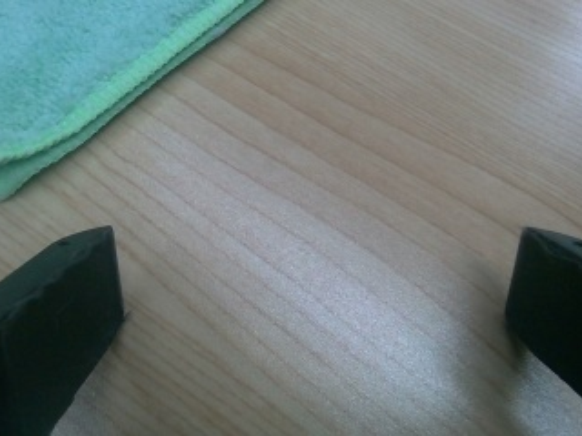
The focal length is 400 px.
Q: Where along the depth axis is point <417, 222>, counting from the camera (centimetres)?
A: About 10.8 cm from the camera.
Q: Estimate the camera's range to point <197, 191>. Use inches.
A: About 4.3 in from the camera.
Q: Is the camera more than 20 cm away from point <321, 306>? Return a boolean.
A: false
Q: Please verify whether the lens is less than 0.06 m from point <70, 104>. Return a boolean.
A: false
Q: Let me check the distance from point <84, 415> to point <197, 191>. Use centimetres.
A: About 6.0 cm apart.
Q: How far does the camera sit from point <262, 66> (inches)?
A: Maybe 5.2 in.
